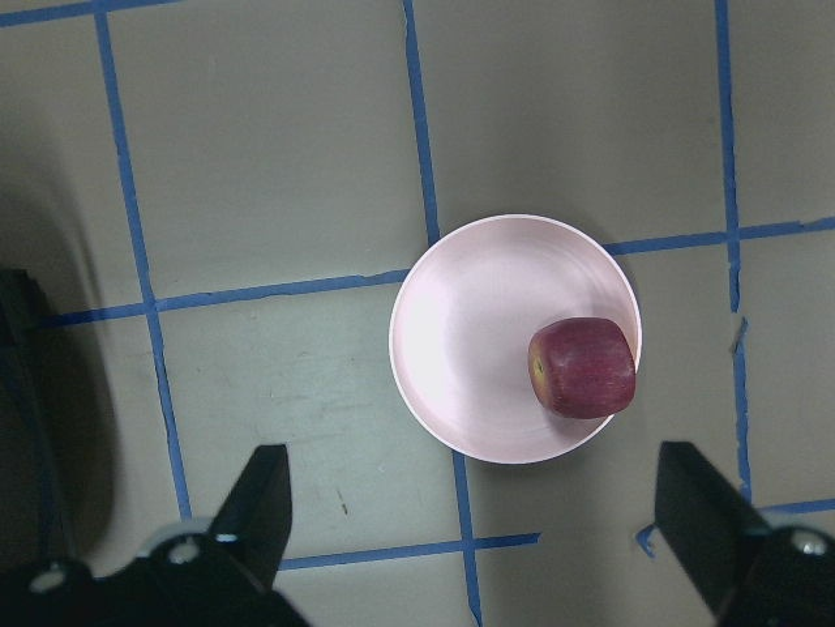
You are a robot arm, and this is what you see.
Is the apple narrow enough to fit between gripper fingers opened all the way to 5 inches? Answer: yes
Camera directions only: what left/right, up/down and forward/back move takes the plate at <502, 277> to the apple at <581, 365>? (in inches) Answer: 1.9 inches to the right, 2.6 inches down and 2.5 inches back
